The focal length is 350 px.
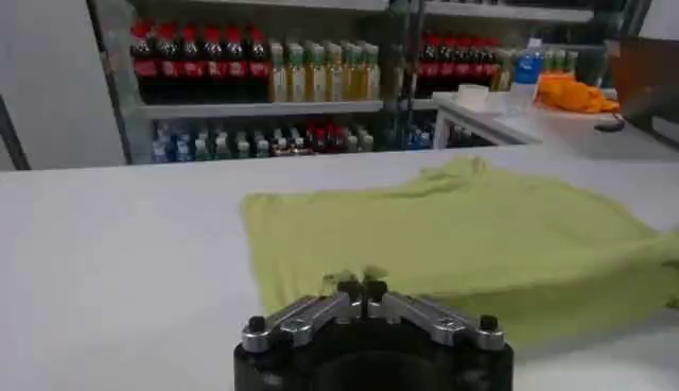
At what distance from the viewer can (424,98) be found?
139.6 centimetres

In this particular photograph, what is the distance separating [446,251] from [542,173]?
343mm

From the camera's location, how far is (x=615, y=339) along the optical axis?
0.969 ft

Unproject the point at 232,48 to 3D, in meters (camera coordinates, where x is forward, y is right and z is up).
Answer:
(1.183, -0.366, 0.513)

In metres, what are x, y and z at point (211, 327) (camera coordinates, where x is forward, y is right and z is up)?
(0.291, -0.108, -0.106)

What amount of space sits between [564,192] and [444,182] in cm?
18.9

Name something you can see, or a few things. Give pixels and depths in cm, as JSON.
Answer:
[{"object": "shirt", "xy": [456, 234], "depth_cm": 43.2}]

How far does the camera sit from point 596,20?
1528 millimetres

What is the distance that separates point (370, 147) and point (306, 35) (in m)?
0.56

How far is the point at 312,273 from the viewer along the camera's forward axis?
0.36 m

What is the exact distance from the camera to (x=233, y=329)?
0.29 m

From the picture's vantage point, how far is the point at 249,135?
1448 mm

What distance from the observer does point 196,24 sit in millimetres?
1336

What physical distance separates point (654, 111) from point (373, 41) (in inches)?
36.89

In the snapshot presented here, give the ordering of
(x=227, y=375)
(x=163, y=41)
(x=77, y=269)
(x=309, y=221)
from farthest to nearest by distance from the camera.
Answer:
(x=163, y=41)
(x=309, y=221)
(x=77, y=269)
(x=227, y=375)

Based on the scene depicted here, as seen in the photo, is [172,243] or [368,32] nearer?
[172,243]

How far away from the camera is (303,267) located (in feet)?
1.20

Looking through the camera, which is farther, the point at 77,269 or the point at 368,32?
the point at 368,32
